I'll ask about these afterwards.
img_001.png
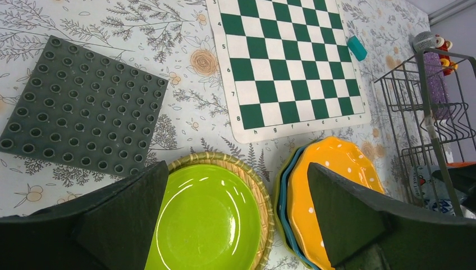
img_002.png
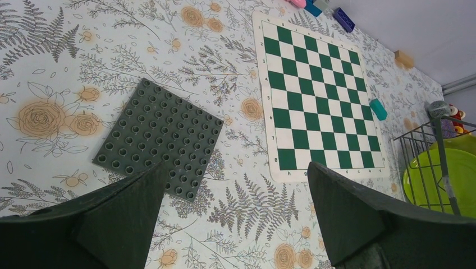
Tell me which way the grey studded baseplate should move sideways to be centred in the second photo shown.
right
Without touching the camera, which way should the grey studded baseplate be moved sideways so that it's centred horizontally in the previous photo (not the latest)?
right
